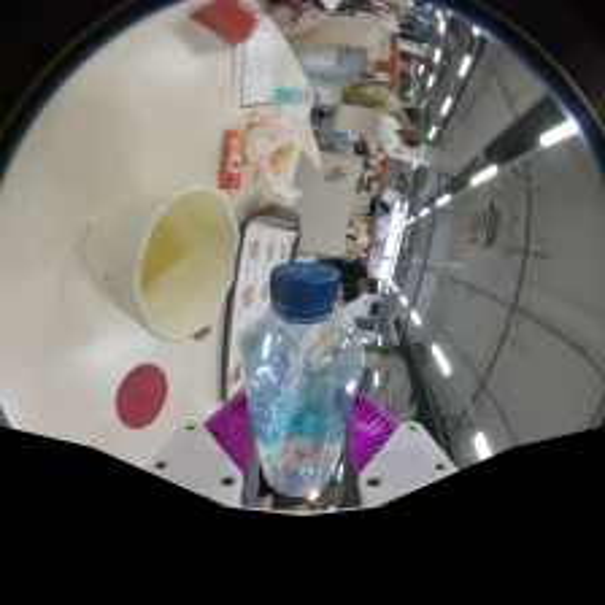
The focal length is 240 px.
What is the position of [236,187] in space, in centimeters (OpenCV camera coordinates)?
(-9.1, -15.3, 28.2)

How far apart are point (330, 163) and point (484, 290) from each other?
4.22m

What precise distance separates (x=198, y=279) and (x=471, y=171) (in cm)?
574.7

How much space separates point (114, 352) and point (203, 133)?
24.4 centimetres

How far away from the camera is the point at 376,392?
7593 mm

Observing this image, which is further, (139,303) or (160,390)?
(160,390)

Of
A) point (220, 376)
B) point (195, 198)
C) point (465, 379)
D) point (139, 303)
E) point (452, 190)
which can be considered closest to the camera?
point (139, 303)

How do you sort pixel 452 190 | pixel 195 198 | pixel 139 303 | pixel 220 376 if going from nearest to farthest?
pixel 139 303, pixel 195 198, pixel 220 376, pixel 452 190

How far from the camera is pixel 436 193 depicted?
5814 mm

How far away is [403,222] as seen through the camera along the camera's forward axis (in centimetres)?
693.4

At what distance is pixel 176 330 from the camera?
12.7 cm

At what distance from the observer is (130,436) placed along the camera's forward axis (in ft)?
0.60

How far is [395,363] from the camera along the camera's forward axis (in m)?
6.70

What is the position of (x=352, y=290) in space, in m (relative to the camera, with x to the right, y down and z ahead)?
(0.556, -0.125, 2.672)

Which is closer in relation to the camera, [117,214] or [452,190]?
[117,214]

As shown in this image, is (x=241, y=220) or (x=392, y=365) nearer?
(x=241, y=220)

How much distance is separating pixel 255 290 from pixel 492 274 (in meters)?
4.40

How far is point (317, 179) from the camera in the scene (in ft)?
2.25

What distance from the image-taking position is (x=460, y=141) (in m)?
3.87

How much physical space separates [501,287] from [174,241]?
433.9cm

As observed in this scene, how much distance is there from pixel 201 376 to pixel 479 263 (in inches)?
196.17

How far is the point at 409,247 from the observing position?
7067 mm

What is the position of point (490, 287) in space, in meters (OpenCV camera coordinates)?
(3.304, -0.240, 3.192)
